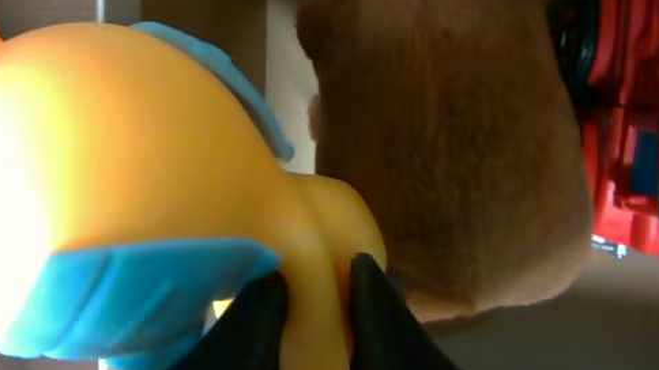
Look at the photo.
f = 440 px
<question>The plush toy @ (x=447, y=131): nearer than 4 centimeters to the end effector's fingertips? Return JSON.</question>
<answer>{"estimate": false}</answer>
